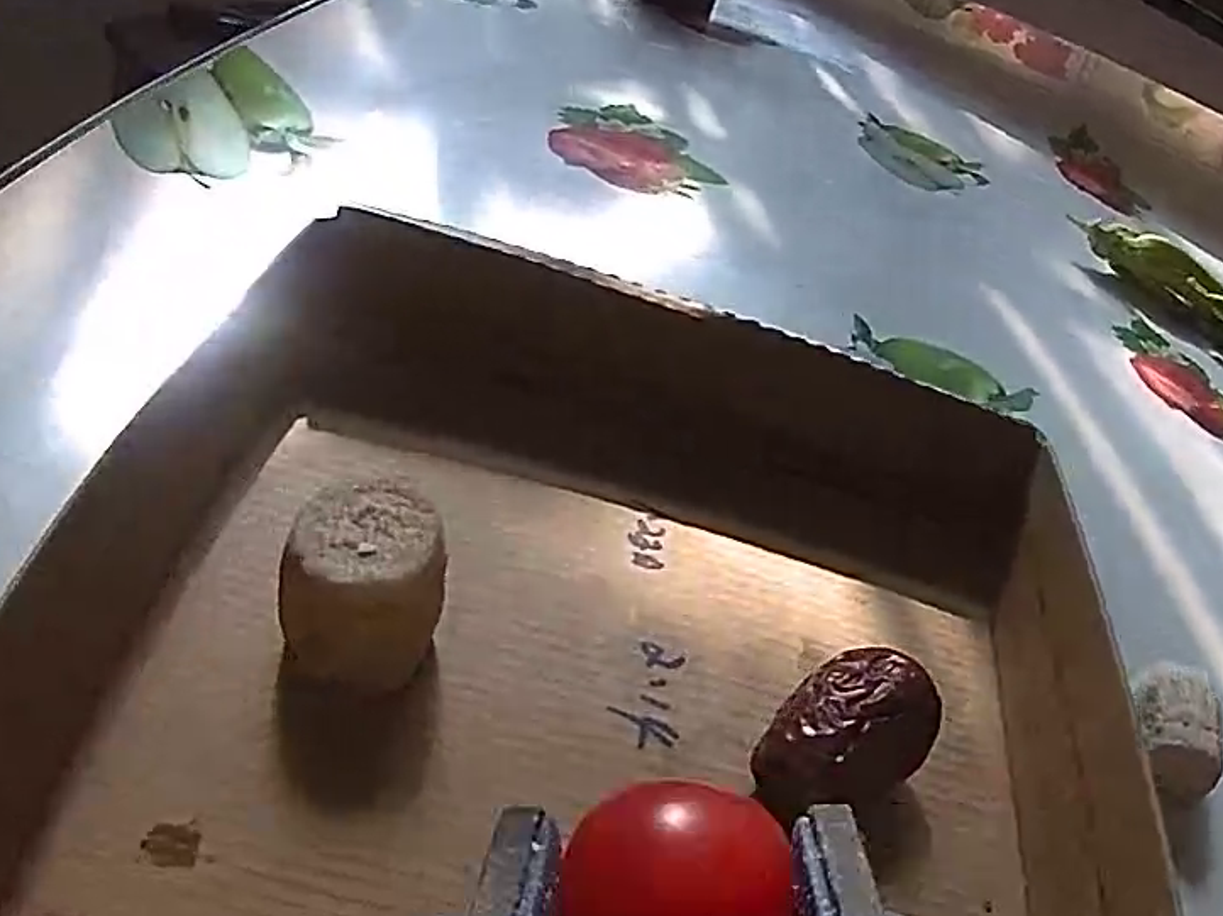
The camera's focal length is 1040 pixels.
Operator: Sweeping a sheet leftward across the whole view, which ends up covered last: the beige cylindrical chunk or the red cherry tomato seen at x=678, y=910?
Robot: the beige cylindrical chunk
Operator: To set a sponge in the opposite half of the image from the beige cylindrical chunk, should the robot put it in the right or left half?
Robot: right
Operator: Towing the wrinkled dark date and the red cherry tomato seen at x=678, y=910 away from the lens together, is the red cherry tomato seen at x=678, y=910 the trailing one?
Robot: yes
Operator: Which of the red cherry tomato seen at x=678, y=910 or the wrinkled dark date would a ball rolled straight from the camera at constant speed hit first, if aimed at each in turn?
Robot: the red cherry tomato
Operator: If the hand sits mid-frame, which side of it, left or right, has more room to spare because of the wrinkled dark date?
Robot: left
